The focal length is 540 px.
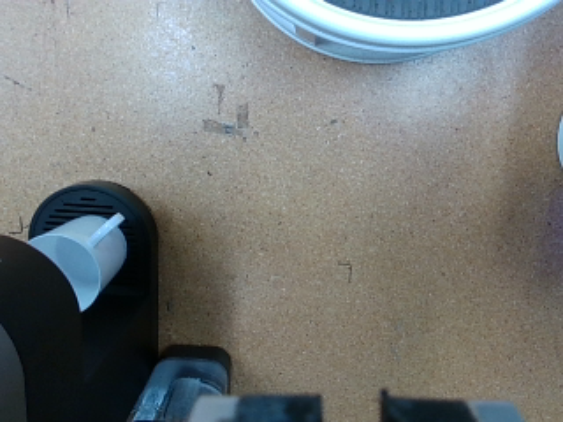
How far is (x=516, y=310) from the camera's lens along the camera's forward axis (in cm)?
56.7

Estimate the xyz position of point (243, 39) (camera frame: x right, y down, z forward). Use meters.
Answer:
(-0.044, -0.161, 0.511)

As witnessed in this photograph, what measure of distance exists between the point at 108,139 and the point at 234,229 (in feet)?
0.50

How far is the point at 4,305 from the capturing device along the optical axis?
293 millimetres

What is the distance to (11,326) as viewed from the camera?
0.952ft

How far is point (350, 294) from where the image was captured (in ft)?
1.86

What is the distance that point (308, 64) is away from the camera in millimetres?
515

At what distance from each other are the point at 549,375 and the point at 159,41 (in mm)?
531

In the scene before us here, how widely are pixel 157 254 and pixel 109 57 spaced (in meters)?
0.20

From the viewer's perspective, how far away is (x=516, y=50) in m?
0.51

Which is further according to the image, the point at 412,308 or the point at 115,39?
the point at 412,308

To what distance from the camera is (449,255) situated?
0.56m

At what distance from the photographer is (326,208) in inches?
21.49

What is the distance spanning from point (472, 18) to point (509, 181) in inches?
9.90

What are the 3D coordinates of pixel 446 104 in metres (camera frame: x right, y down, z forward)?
(0.150, -0.102, 0.522)

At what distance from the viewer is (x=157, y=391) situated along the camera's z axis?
51.4cm

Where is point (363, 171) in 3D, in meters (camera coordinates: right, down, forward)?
(0.073, -0.039, 0.537)

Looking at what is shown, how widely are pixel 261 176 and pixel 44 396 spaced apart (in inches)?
11.34

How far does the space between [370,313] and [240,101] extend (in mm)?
258
